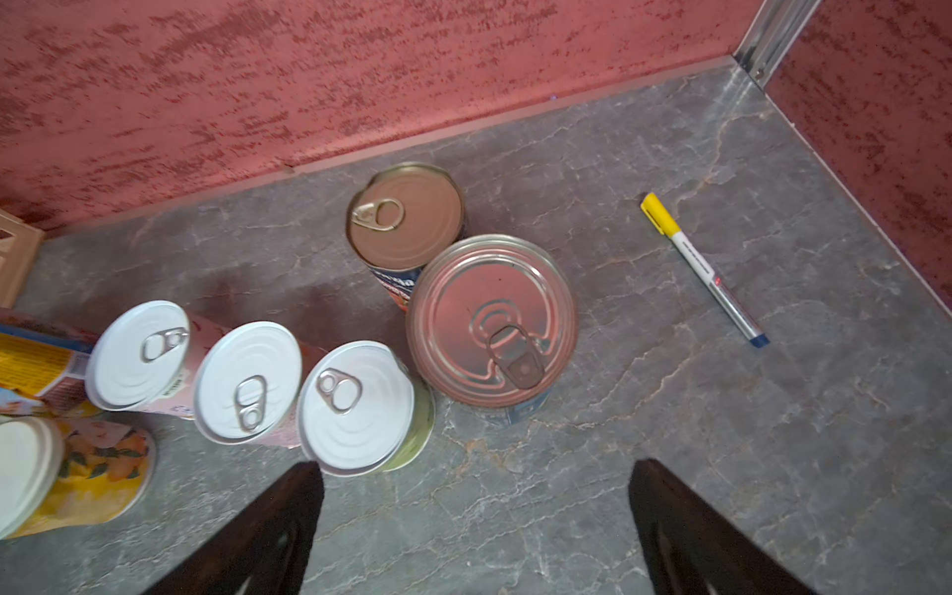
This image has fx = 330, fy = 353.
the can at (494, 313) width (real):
8 cm
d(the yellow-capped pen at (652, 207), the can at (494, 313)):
21 cm
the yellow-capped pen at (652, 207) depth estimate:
29 cm
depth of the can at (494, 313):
17 cm
